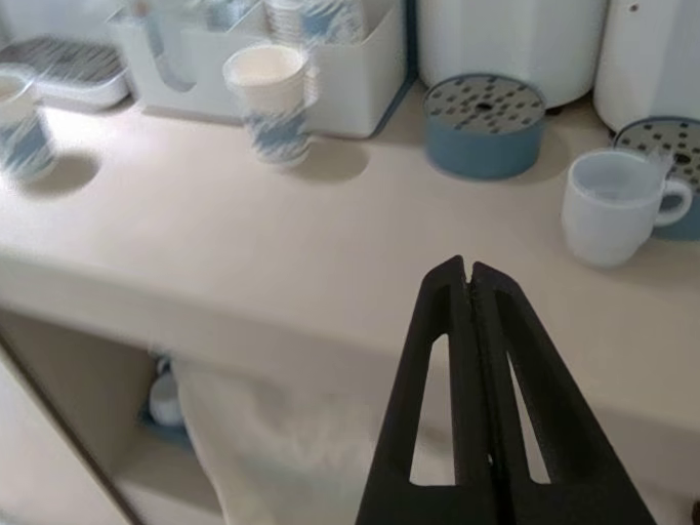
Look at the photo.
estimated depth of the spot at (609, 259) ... 532 millimeters
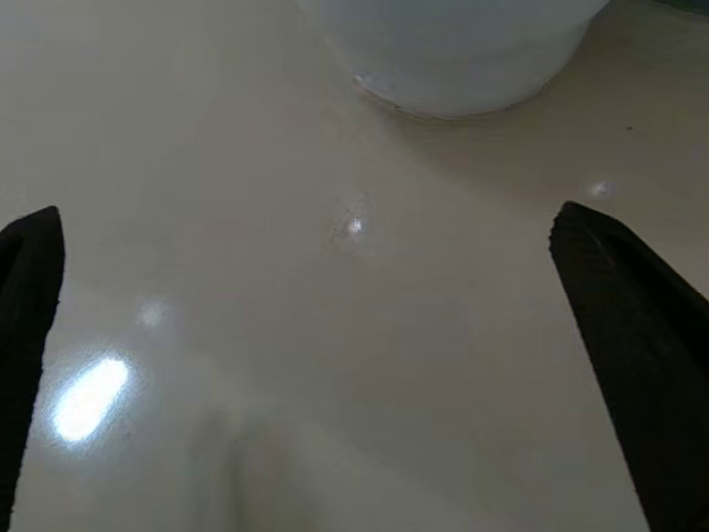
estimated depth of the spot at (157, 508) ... 160 millimeters
